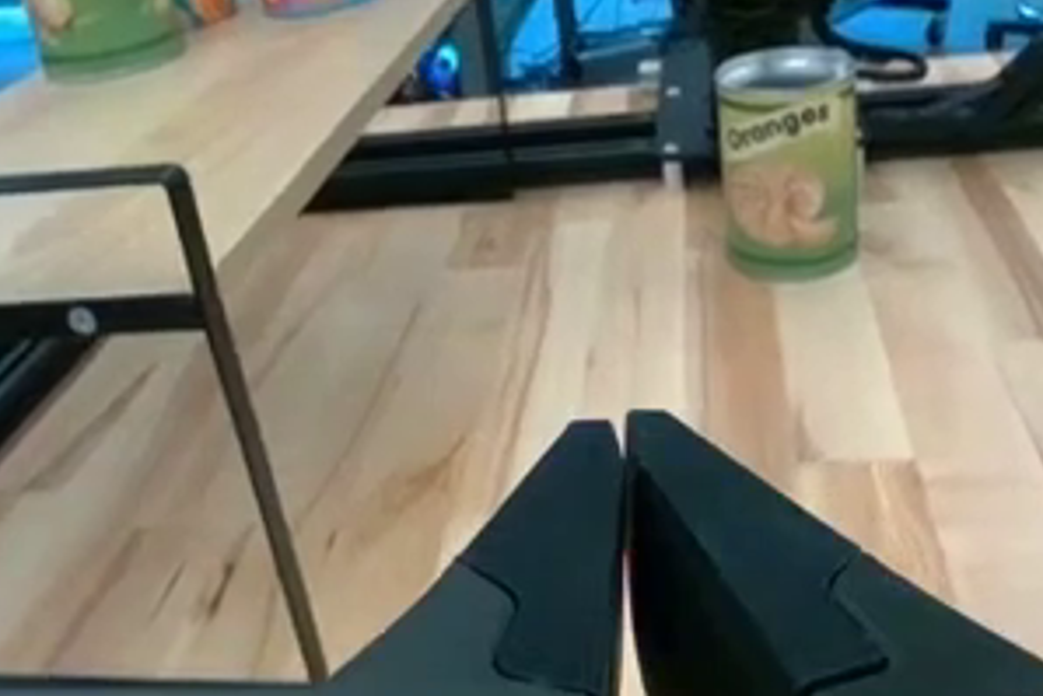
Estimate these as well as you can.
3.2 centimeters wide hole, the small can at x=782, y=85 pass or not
No

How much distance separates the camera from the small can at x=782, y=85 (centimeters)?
Measured from the camera, the small can at x=782, y=85 is 53.6 centimeters away.

